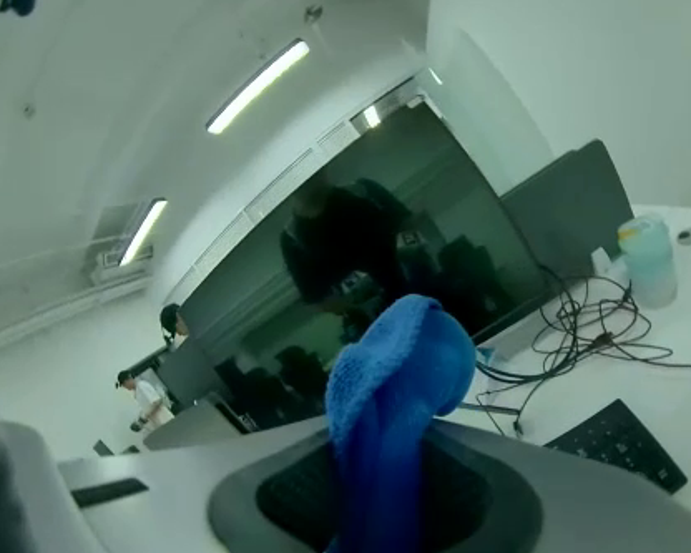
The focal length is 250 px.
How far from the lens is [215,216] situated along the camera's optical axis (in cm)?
317.7

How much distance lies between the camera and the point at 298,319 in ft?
1.362

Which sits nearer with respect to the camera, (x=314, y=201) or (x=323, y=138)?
(x=314, y=201)

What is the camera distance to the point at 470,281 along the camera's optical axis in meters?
0.333

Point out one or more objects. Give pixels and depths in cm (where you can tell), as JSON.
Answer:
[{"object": "cloth", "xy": [391, 432], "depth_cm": 7.8}, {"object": "keyboard", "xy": [618, 449]}]

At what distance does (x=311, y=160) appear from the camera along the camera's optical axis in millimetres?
2746

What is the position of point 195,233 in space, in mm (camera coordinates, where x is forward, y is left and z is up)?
(3290, 2075, 605)

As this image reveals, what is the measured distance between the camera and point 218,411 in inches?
28.50

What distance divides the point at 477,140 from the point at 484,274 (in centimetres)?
268.6

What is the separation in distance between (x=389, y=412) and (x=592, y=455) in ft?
0.905

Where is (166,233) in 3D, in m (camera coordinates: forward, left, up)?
(3.359, 2.604, 0.646)

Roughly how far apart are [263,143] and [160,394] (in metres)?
3.037

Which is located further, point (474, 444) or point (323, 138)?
point (323, 138)

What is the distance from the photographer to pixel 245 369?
1.527 ft

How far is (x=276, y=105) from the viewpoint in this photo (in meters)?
2.654

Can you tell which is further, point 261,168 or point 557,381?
point 261,168

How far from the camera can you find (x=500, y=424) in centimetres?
29.1

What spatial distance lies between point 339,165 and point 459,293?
260 mm
